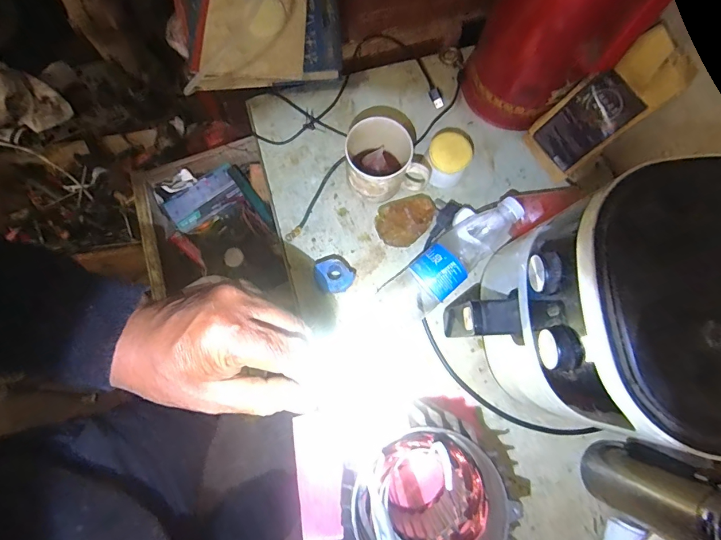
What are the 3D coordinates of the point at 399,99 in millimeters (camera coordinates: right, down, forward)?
(59, -261, 621)

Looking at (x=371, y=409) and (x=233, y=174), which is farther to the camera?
(x=233, y=174)

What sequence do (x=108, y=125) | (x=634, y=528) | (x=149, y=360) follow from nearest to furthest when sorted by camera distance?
1. (x=149, y=360)
2. (x=634, y=528)
3. (x=108, y=125)

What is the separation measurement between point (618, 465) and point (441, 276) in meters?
0.296

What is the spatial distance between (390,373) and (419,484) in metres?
0.139

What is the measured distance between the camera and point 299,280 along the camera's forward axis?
0.564m

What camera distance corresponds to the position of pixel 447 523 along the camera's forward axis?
0.415 m

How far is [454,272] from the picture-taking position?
497 mm

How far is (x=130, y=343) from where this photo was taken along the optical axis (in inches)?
9.76

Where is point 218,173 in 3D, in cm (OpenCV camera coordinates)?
(-24.5, -16.7, 69.6)

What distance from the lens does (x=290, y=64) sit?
0.534 m

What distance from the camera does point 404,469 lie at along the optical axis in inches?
20.52

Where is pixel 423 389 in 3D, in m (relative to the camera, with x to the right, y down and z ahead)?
(0.080, 0.152, 0.526)

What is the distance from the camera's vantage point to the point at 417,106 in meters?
0.616

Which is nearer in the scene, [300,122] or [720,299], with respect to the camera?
[720,299]

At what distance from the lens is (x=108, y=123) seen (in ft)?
3.945

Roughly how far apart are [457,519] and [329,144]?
0.495 m

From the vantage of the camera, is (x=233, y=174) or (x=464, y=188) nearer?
(x=464, y=188)

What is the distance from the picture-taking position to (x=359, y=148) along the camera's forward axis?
553mm

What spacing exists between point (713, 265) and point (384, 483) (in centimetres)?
31.8

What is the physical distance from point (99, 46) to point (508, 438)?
1.427 metres

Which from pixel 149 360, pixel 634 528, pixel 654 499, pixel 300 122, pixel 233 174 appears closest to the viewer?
pixel 149 360

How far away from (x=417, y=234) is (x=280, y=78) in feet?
0.920
